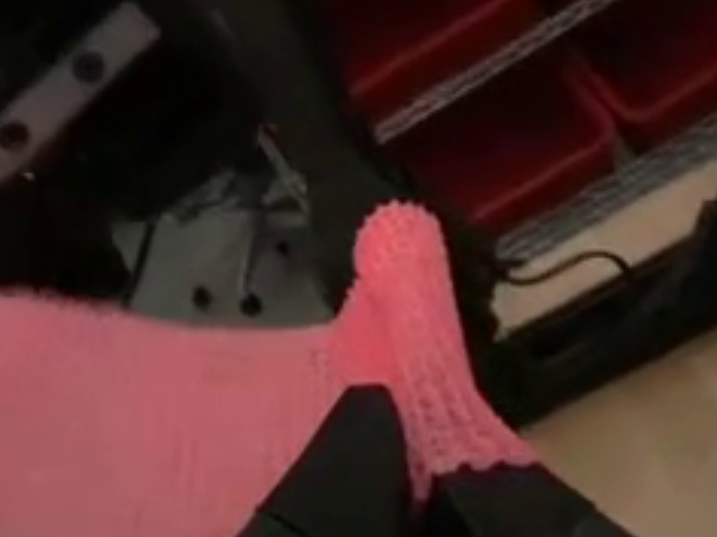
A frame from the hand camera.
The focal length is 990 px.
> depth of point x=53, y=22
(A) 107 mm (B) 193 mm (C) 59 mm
(B)
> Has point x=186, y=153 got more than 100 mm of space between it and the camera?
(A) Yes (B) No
(A)
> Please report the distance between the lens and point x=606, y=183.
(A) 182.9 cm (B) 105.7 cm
(A)
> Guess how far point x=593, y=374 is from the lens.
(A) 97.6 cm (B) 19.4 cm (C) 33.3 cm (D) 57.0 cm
(D)
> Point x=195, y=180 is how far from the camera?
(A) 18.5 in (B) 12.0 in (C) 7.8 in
(C)
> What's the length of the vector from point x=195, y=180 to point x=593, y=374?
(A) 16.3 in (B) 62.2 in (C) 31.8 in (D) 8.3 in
(A)
